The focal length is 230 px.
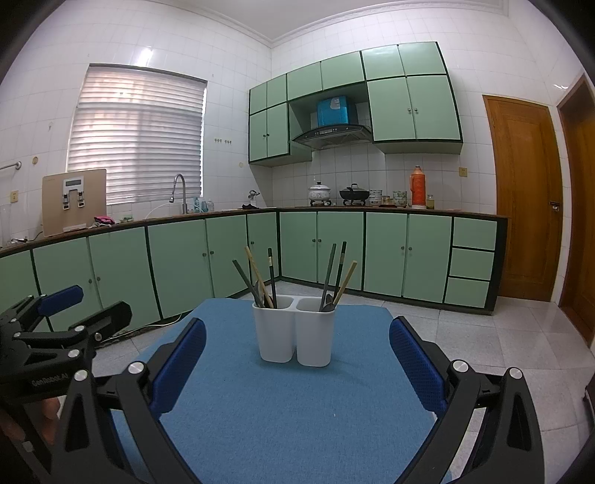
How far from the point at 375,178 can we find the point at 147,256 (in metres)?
2.224

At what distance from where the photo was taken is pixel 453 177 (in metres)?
1.749

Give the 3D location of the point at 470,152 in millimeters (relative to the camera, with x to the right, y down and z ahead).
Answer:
(1677, -976, 1578)

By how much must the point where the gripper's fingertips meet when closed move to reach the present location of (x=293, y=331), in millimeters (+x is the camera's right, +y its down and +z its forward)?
(-7, 109, 283)

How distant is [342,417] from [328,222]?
1876mm

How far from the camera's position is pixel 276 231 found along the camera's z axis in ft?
7.939

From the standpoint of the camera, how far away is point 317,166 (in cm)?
262.4

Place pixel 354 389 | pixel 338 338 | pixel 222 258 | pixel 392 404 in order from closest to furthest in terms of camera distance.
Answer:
pixel 392 404 → pixel 354 389 → pixel 338 338 → pixel 222 258

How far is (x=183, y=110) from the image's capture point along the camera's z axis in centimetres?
182.2

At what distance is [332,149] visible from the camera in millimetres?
2467

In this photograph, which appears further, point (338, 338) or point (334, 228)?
point (334, 228)

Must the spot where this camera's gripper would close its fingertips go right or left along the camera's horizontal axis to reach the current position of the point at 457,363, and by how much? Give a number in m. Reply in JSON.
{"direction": "right", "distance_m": 0.065}

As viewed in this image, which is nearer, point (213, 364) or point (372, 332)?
point (213, 364)

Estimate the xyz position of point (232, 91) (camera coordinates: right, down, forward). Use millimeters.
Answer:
(-814, -2038, 2261)

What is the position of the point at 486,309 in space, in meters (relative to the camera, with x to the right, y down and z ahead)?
(1.511, 0.447, 1.314)

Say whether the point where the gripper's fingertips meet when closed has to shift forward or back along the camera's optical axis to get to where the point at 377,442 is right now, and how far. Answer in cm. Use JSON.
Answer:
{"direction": "forward", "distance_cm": 8.9}

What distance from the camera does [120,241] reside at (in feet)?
3.776

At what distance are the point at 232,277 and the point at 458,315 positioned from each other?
194.2cm

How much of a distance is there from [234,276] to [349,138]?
5.801ft

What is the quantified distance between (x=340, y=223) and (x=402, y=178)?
33.63 inches

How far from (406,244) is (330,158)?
1.410 m

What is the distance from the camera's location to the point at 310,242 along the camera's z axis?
2.222m

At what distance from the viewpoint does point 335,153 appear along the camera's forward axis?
245.1 cm

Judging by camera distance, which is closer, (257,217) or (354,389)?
(354,389)

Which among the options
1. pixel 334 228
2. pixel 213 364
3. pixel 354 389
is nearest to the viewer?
pixel 354 389

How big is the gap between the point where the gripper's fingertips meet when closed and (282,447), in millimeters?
243

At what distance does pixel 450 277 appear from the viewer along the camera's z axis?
4.894ft
